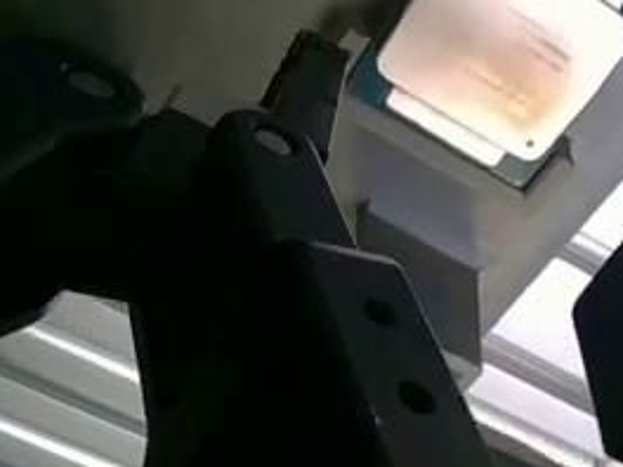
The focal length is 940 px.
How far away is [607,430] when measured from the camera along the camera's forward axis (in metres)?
0.132

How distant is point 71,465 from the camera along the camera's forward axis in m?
0.295

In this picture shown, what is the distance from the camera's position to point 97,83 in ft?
0.352

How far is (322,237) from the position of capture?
0.097 metres

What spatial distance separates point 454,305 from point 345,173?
40mm

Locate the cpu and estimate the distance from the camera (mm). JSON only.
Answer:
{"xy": [508, 41], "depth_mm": 181}

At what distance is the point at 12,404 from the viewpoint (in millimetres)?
283

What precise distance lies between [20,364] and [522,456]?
21.3 centimetres

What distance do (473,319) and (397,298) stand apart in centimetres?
12.6

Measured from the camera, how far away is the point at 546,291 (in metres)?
0.241

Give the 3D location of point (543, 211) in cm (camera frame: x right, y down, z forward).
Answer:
(5.6, -0.5, 21.8)

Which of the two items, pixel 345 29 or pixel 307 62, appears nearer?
pixel 307 62

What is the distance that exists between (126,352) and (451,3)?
0.141 m

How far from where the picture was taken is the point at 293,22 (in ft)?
0.658

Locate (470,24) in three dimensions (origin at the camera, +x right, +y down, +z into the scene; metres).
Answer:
(0.032, -0.041, 0.181)

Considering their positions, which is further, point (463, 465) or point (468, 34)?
point (468, 34)

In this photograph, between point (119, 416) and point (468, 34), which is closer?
point (468, 34)

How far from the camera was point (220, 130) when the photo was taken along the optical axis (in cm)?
11.3
